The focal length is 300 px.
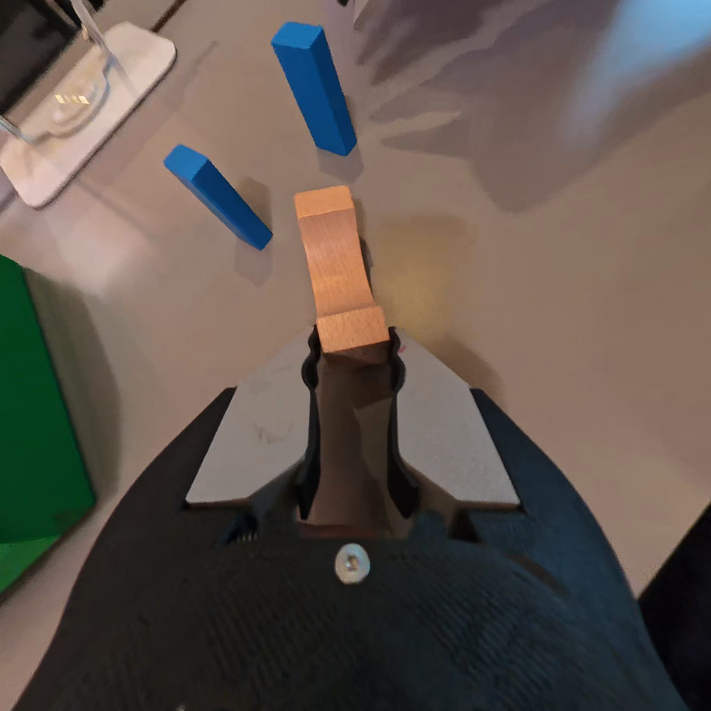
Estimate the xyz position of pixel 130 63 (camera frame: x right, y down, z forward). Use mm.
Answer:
(-246, -319, 326)

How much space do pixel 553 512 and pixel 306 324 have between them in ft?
0.47

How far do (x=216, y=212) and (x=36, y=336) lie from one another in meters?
0.19

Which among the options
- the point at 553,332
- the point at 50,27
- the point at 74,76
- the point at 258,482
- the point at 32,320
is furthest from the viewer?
the point at 50,27

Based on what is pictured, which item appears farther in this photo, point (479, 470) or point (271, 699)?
point (479, 470)

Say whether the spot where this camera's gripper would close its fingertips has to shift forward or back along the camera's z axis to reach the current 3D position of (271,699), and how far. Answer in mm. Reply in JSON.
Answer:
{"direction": "back", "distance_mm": 115}

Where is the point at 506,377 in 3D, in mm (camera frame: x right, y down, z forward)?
(69, 10, 137)

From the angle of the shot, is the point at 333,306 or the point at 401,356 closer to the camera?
the point at 401,356

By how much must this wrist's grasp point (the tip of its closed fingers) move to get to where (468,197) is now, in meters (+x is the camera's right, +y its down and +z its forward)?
(0.064, -0.074, 0.015)

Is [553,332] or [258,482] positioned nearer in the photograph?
[258,482]

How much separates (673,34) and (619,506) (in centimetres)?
24.1

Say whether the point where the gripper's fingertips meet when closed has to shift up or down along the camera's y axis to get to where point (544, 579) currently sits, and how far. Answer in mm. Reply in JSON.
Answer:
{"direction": "down", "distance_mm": 53}

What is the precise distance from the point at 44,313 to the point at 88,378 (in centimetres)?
9.6

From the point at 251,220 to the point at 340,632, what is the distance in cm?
19.8

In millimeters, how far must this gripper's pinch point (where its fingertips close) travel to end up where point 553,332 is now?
92

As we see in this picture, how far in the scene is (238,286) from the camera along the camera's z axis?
7.89 inches

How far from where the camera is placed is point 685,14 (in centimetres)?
15.9

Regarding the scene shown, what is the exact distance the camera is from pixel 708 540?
0.348ft

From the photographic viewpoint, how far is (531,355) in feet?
0.45

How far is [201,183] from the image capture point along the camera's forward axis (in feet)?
0.50

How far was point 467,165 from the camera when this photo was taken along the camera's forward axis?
0.569 ft

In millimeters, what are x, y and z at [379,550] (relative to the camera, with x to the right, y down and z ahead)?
(4, 34, 51)

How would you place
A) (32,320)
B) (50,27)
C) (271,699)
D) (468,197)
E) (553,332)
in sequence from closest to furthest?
(271,699)
(553,332)
(468,197)
(32,320)
(50,27)

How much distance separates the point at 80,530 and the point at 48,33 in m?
1.54

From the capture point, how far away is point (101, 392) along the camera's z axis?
21.1 centimetres

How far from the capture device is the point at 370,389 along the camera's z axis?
15.4 centimetres

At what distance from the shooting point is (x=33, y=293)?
27.0 cm
